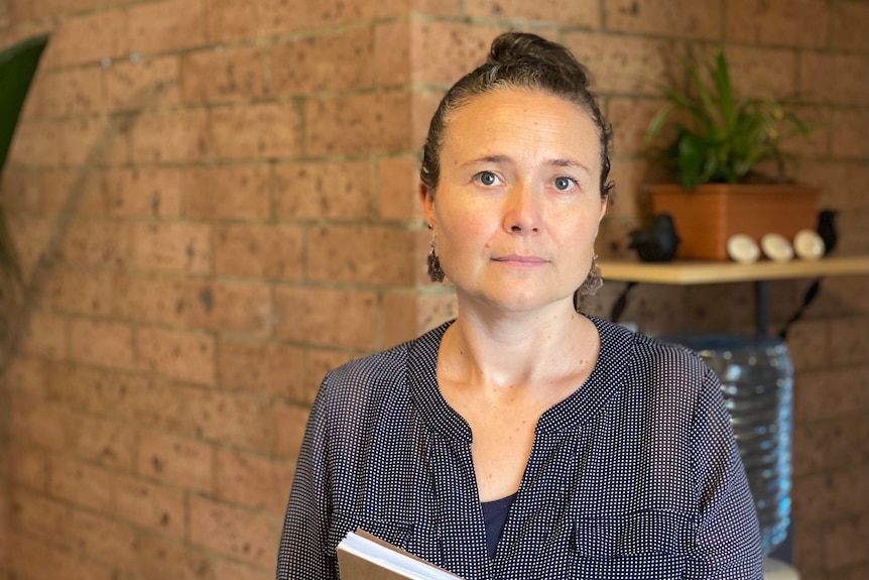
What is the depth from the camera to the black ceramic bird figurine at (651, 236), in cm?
199.2
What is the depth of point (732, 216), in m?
2.111
